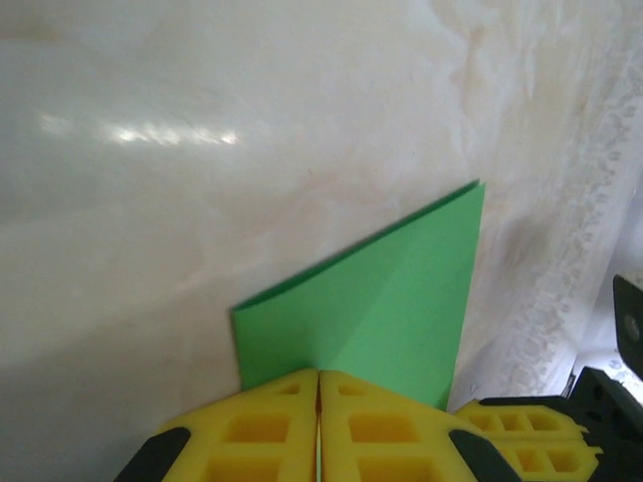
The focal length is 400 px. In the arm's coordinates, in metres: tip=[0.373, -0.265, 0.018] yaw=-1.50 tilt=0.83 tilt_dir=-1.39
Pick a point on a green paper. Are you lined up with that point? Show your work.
Green paper: pixel (374, 313)
Spot straight below the gripper: (311, 384)
Error right in the image ≈ 0.024 m
Error up in the image ≈ 0.009 m
Image right, in the arm's axes = (cos(yaw), sin(yaw)) = (cos(-1.50), sin(-1.50)) = (0.071, -0.997)
Image up, in the arm's axes = (-sin(yaw), cos(yaw)) = (0.997, 0.071)
Move = error right × image right + error up × image up = 0.024 × (0.071, -0.997) + 0.009 × (0.997, 0.071) = (0.011, -0.023) m
Goal = tip + move = (0.373, -0.265) + (0.011, -0.023) = (0.384, -0.288) m
Distance to move = √(0.011² + (-0.023)²) = 0.025 m
Lined up (within 0.02 m)? 0.025 ≥ 0.02, so no
